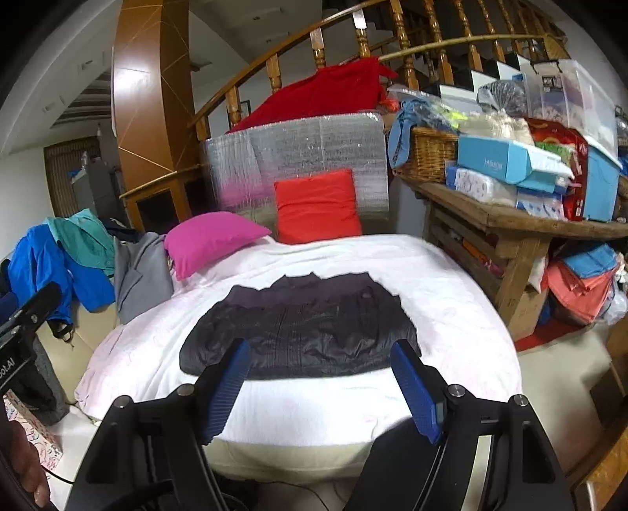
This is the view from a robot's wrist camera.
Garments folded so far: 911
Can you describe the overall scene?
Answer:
A dark garment lies on a white-covered bed or couch with a pink pillow and a red pillow at the back. Clothes are piled on the left, and a wooden table on the right is crowded with boxes, bags and a basket. A wooden staircase railing runs above, and black gripper parts with blue pads reach in from the bottom.
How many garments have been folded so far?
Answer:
911 garments
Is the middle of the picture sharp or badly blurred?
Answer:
Fairly sharp
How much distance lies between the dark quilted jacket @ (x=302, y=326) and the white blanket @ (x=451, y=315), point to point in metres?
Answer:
It's about 0.383 m.
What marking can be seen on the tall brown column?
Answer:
It has thin, light diagonal lines crossing its surface.
